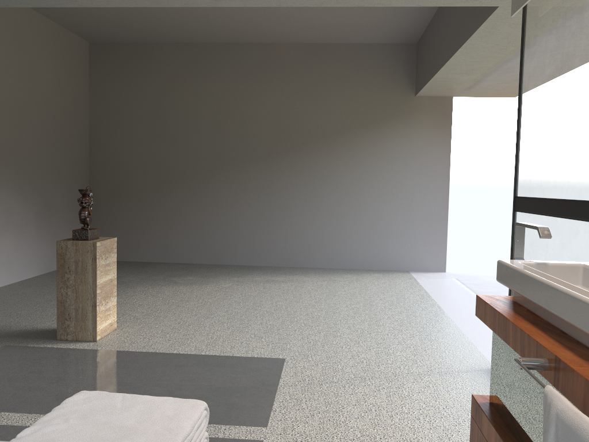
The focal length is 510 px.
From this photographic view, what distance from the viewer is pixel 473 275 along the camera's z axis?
6583 millimetres

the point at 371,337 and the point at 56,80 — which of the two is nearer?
the point at 371,337

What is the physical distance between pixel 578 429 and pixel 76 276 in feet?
10.7

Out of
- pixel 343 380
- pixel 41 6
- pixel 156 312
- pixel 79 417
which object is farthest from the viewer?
pixel 156 312

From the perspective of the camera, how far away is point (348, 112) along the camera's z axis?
6.78 m

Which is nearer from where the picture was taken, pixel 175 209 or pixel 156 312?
pixel 156 312

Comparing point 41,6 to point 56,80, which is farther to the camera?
point 56,80

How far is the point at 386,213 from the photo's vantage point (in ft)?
22.4

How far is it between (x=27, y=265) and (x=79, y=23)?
2932mm

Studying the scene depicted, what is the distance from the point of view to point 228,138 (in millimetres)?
6922

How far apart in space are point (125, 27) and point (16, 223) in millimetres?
2686

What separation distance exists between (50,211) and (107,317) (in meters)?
3.03

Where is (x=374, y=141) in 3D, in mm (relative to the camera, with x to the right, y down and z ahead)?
(1067, -984, 6781)

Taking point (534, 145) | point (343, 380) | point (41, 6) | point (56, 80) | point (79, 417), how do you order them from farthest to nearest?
point (56, 80)
point (534, 145)
point (41, 6)
point (343, 380)
point (79, 417)

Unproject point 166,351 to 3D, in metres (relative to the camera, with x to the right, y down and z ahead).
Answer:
(-0.85, 0.90, 3.37)

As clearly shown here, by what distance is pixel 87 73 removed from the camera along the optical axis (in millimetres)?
6961

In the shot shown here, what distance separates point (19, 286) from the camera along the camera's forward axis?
5281 millimetres

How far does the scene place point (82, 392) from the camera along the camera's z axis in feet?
3.88

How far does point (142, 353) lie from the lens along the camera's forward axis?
10.9ft

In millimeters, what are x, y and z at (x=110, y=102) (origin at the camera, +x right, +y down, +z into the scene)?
(-2526, -1562, 7010)

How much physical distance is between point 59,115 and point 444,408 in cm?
565

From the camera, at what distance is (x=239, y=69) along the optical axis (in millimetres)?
6853

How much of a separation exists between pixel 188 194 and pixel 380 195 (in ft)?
8.55
